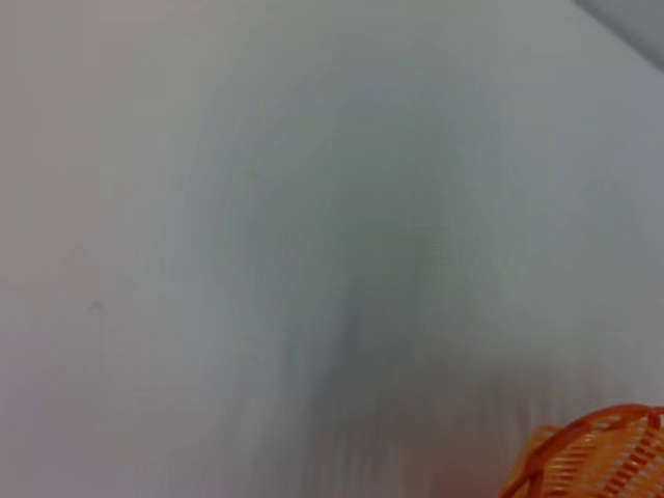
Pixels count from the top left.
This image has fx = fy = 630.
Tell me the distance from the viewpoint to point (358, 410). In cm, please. about 21.6 centimeters
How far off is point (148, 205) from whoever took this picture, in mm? about 187 millimeters
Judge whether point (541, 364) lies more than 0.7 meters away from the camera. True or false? false
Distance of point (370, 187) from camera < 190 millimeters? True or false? false
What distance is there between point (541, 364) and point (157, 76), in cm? about 19.9 centimeters
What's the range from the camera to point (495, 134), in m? about 0.296 meters
